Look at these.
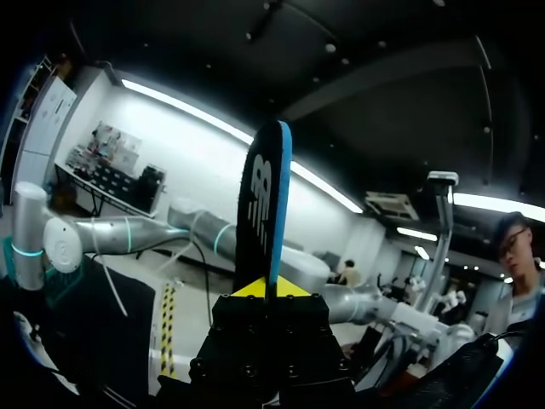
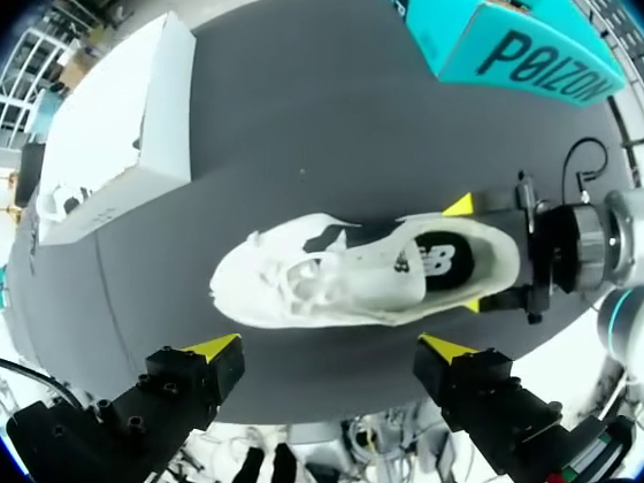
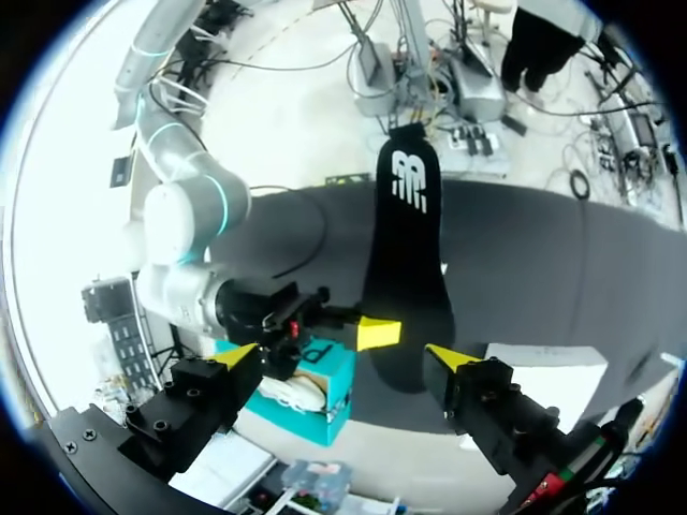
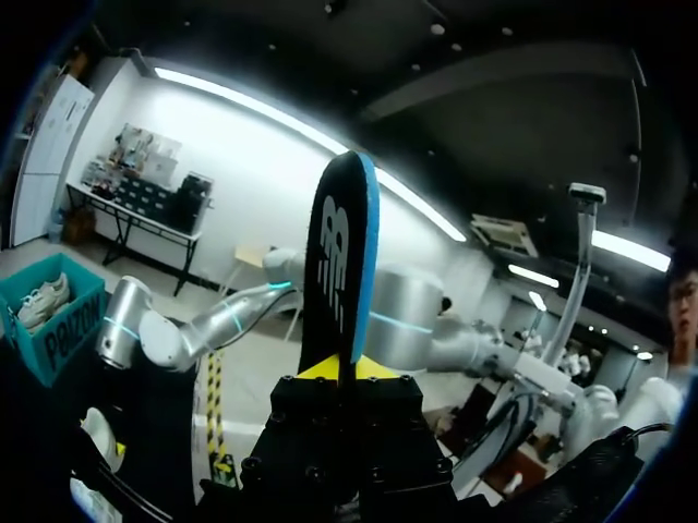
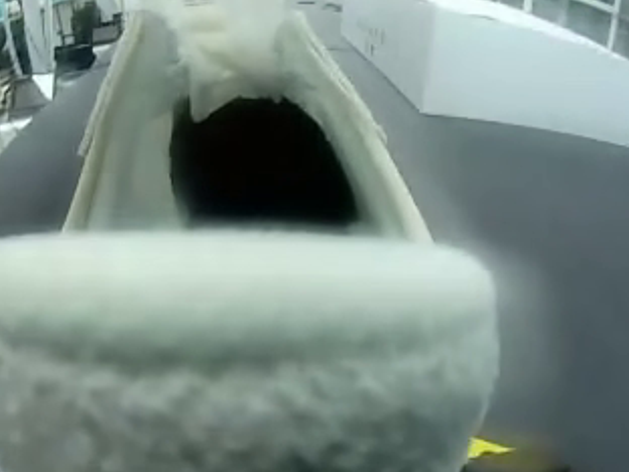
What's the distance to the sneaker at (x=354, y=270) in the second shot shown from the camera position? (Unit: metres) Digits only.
0.18
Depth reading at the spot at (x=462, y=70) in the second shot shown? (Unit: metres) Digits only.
0.21
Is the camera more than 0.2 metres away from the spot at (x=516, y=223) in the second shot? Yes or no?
yes
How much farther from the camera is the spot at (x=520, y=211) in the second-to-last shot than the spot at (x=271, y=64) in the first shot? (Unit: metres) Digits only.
0.93
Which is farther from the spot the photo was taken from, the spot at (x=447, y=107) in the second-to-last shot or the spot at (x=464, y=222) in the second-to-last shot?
spot at (x=464, y=222) in the second-to-last shot
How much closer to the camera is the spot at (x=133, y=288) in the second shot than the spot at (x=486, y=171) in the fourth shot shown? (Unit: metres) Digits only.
2.46
